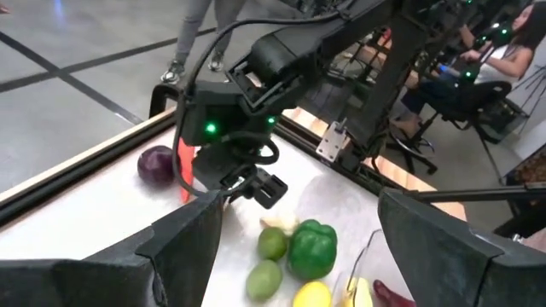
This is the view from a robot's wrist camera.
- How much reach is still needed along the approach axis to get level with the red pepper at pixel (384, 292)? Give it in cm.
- 23.7 cm along the approach axis.
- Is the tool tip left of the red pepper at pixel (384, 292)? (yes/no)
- Yes.
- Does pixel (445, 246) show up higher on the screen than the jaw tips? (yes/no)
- No.
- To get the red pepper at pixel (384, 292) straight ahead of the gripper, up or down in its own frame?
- It's down in the gripper's frame.
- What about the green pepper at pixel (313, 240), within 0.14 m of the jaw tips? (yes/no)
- No.
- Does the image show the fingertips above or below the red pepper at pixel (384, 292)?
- In the image, the fingertips are above the red pepper at pixel (384, 292).
